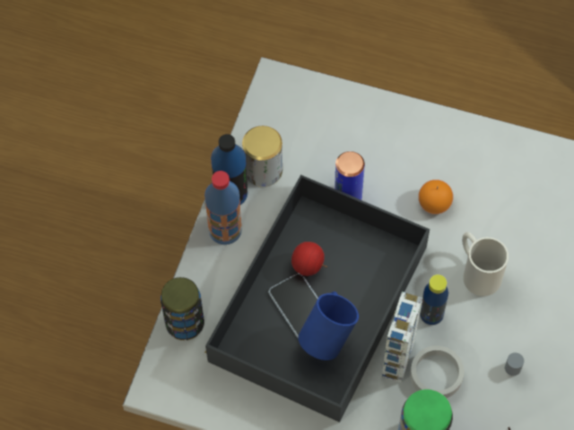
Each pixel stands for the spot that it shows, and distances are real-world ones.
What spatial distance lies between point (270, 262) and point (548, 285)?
0.51m

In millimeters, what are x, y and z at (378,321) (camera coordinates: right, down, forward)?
(166, 192, 2596)

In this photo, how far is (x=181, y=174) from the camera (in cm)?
347.8

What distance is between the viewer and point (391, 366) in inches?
98.22

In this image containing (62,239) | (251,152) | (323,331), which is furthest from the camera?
(62,239)

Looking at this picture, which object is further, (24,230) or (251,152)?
(24,230)

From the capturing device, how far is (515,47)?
364.3 cm

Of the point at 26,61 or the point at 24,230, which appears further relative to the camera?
the point at 26,61

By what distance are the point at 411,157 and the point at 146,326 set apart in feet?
2.80

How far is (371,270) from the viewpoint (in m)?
2.64

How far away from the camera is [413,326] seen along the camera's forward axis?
94.86 inches

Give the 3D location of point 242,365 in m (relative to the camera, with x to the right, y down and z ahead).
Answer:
(-0.077, 0.260, 2.493)

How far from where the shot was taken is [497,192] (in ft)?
8.93

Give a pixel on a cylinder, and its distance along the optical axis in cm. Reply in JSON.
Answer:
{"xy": [514, 364], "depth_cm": 252.0}

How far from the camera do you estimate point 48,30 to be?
3.68 metres

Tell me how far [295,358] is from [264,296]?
0.13 metres

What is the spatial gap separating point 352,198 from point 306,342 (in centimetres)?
29.4

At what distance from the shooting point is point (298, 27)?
3677 millimetres
